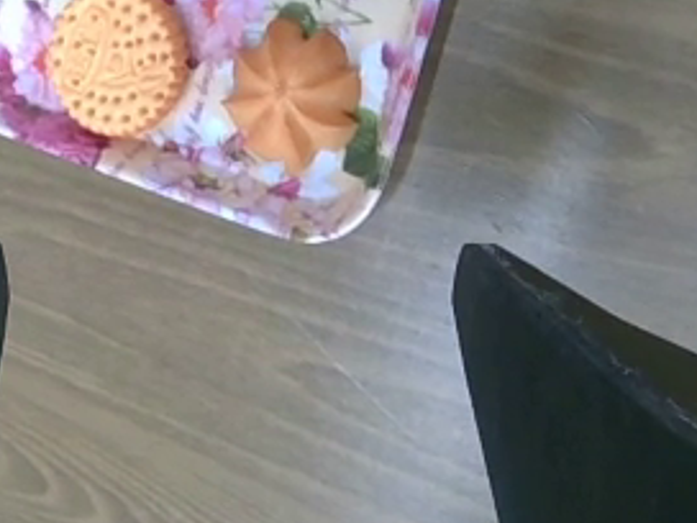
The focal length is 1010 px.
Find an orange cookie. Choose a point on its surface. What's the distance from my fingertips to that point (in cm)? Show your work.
Where the fingertips would meet: pixel (221, 261), depth ≈ 14.9 cm
Orange cookie: pixel (119, 57), depth ≈ 31.1 cm
Ahead = object depth - fingertip depth = 31.1 - 14.9 = 16.2 cm
Right of the fingertips ≈ -3.3 cm
Down from the fingertips ≈ -4.5 cm
Straight-line distance = √(ahead² + right² + down²) = √(16.2² + (-3.3)² + (-4.5)²) = 17.1 cm
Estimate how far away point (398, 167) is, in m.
0.293
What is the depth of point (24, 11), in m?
0.338
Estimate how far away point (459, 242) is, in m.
0.288
